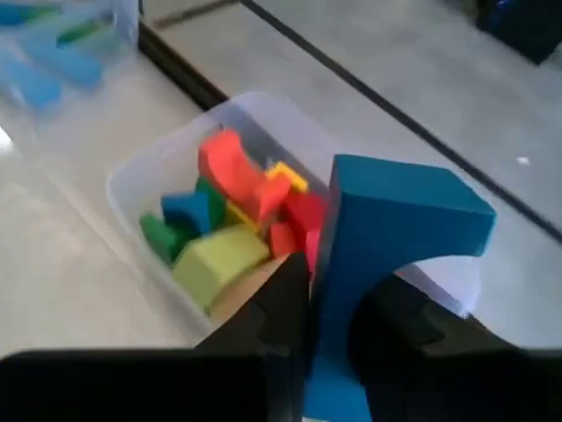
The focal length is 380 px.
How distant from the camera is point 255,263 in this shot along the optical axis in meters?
0.249

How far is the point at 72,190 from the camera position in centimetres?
29.6

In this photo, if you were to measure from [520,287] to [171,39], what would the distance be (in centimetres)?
173.5

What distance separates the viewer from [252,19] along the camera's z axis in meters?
1.893

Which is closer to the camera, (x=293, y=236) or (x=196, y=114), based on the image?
(x=293, y=236)

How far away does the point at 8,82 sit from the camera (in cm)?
32.9

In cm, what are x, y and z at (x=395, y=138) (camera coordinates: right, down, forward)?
(49.2, -30.9, 163.1)

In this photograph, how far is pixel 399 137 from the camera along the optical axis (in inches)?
64.57

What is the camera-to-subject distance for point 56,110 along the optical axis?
333mm

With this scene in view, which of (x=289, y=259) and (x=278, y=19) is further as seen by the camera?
(x=278, y=19)

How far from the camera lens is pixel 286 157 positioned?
1.048 feet

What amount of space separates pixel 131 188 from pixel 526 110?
7.265ft

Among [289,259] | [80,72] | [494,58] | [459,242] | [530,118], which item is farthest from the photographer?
[494,58]

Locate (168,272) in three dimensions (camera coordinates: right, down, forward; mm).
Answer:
(-81, 44, 276)

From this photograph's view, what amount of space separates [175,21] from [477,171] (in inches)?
59.89

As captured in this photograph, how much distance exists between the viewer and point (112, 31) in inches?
12.88

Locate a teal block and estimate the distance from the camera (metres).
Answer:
[403, 235], 0.077 metres

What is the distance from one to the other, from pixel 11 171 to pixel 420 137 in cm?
163.0
